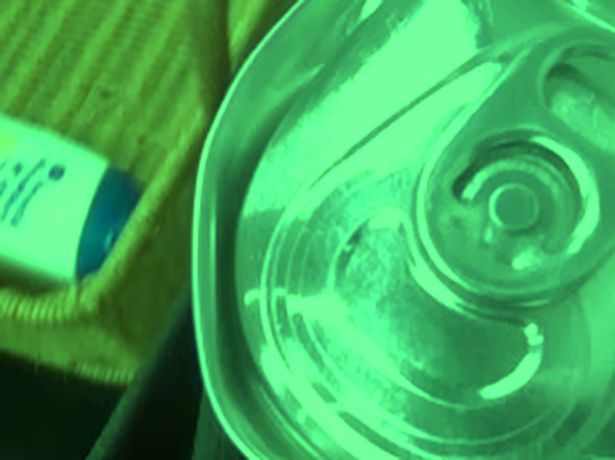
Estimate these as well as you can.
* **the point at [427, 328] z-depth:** 88 millimetres.
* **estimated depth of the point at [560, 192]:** 89 millimetres.
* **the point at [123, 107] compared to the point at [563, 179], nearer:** The point at [563, 179].
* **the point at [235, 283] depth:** 95 millimetres.
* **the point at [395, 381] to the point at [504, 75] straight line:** 36 millimetres.
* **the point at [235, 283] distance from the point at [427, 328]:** 22 millimetres.
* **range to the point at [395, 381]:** 87 millimetres.
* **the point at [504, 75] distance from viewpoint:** 95 millimetres.
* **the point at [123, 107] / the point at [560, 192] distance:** 352 millimetres.
